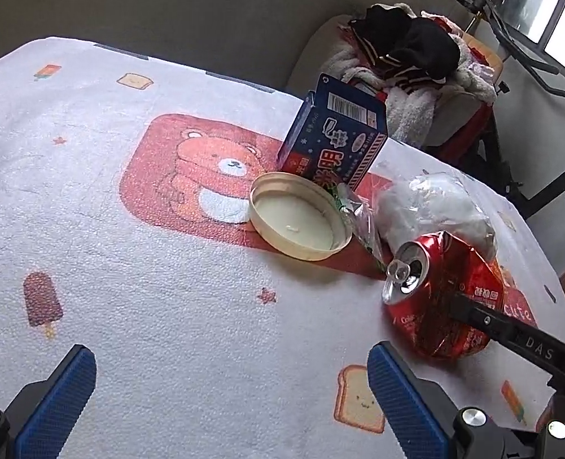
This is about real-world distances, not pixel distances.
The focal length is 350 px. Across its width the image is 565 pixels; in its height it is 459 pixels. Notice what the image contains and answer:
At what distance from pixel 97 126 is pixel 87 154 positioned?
4.8 centimetres

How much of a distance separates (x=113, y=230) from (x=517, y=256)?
0.560 metres

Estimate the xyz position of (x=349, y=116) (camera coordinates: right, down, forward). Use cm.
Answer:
(6.1, -9.9, 29.2)

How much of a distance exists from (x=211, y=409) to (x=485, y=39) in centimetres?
198.7

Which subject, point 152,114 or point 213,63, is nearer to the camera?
point 152,114

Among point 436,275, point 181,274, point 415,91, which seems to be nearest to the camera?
point 181,274

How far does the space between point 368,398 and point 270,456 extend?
0.256ft

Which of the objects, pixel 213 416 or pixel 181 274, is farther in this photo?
pixel 181 274

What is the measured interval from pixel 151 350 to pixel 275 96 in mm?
424

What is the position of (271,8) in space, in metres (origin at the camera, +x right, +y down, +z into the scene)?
(-0.008, -0.757, 1.022)

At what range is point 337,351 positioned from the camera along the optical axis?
0.217 m

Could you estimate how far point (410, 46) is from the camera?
36.84 inches

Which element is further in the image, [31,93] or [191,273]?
[31,93]

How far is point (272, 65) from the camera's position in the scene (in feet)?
3.962

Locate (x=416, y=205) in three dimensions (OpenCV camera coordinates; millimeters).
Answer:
(121, -22, 295)

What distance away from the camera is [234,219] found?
0.266m

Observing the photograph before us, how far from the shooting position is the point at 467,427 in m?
0.065

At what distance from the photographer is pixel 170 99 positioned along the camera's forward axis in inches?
14.61

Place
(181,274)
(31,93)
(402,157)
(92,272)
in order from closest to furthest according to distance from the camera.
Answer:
(92,272)
(181,274)
(31,93)
(402,157)

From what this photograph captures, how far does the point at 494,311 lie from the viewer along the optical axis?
21.5 centimetres

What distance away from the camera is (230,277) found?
0.226 meters

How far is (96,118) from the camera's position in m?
0.292

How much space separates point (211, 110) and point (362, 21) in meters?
0.965
